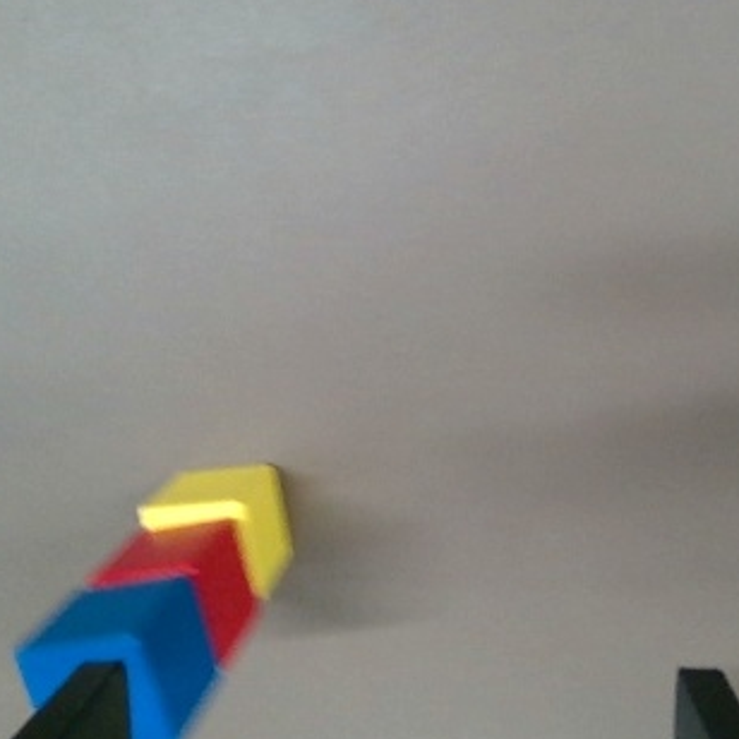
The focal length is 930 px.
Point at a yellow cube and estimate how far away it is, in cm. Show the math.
Location: (241, 493)
Edge pixels: (176, 477), (291, 546)
Apparent size = sqrt((291 - 176)^2 + (546 - 477)^2) = 134 px
True size: about 6.6 cm
Distance = focal length * true size / apparent size = 930 * 6.6 / 134 = 45.8 cm
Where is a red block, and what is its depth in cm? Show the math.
Location: (193, 553)
Edge pixels: (134, 536), (256, 612)
Apparent size = sqrt((256 - 134)^2 + (612 - 536)^2) = 144 px
True size: about 6.4 cm
Distance = focal length * true size / apparent size = 930 * 6.4 / 144 = 41.3 cm
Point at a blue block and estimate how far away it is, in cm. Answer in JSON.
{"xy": [145, 625], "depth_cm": 33.1}
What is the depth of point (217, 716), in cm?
50.5
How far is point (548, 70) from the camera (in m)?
0.41
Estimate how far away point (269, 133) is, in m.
0.42
